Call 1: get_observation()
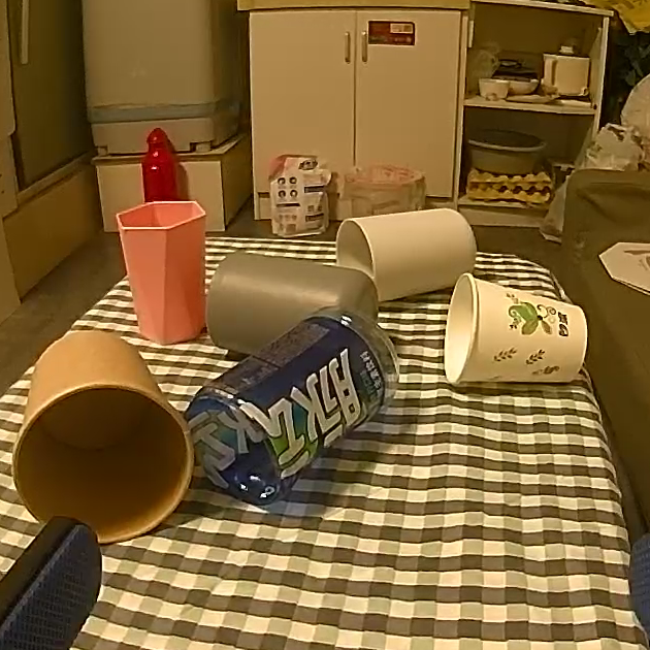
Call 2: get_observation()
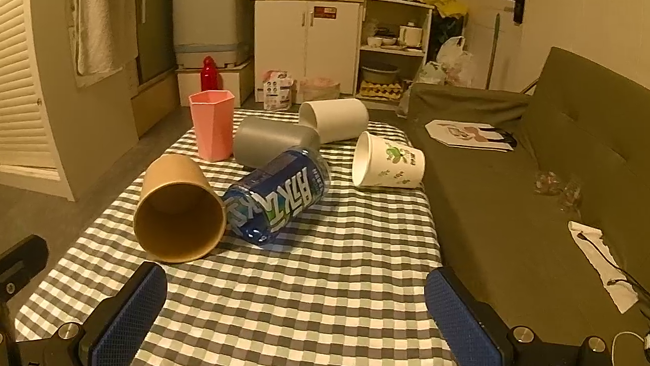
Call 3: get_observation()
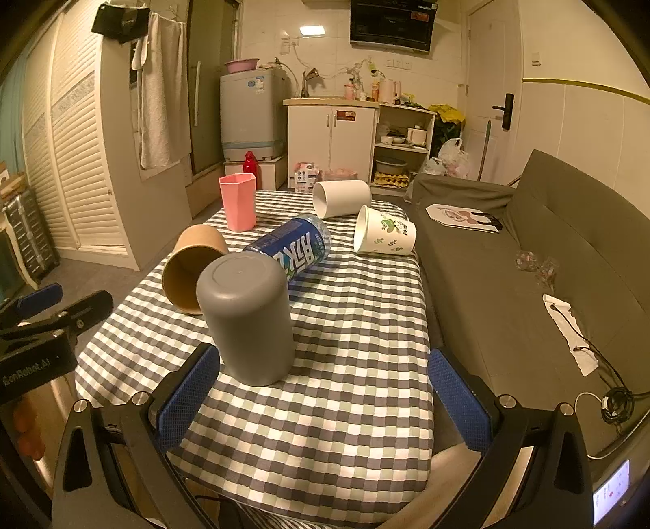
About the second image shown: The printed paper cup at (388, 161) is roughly 0.06 m across.
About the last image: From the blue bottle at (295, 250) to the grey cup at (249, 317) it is 0.14 m.
